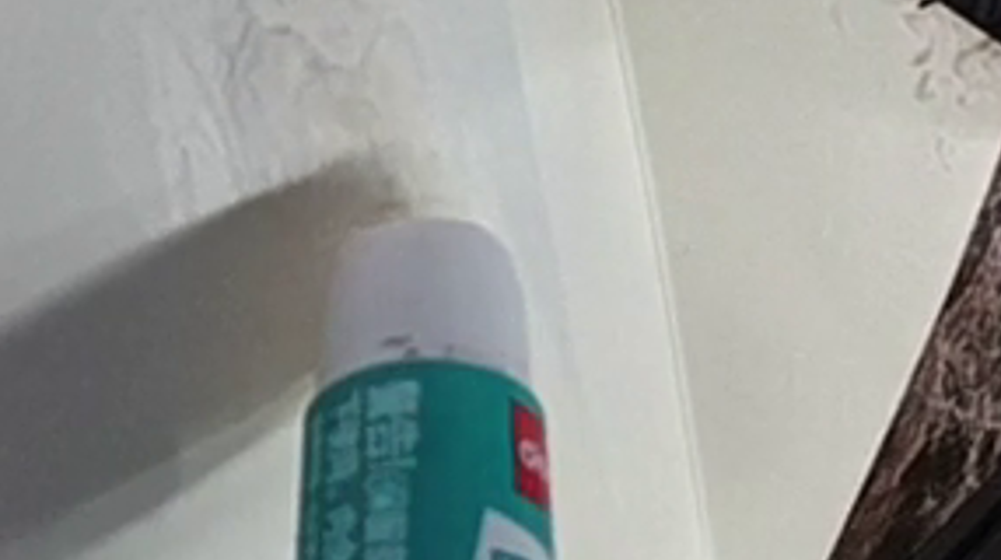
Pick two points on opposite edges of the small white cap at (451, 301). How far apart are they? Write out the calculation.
Real span ≈ 1.8 cm
Opposite edges: (330, 301), (523, 301)
Apparent span = 523 − 330 = 193 px
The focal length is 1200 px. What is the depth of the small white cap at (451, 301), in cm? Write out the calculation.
Distance = focal length × real span ÷ apparent span = 1200 × 1.8 ÷ 193 = 11.2 cm
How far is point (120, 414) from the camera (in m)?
0.120
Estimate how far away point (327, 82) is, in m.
0.125
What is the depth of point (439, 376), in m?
0.103
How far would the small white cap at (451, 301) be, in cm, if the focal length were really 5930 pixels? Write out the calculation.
Distance = focal length × real span ÷ apparent span = 5930 × 1.8 ÷ 193 = 55.3 cm
